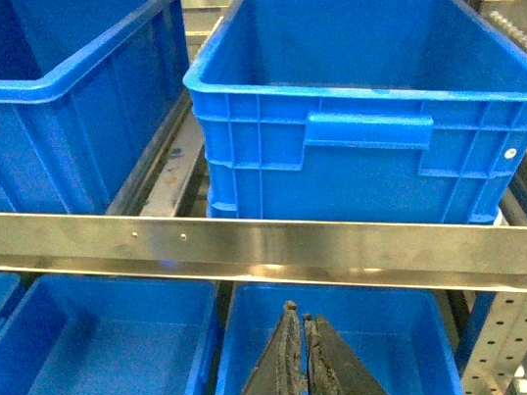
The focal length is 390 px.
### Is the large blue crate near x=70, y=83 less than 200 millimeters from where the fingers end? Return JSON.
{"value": false}

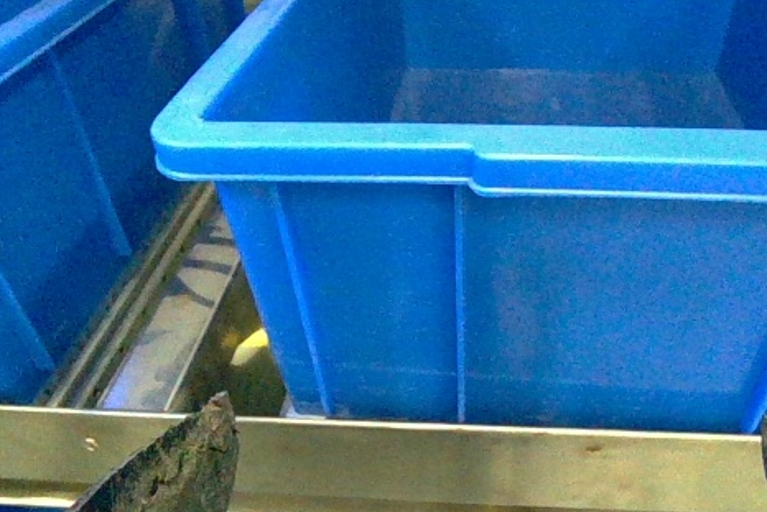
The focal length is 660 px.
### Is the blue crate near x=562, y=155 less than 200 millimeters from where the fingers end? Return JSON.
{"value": true}

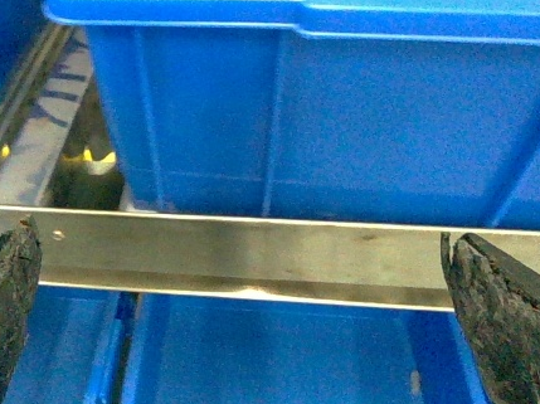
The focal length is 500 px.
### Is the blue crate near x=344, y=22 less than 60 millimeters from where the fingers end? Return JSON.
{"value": false}

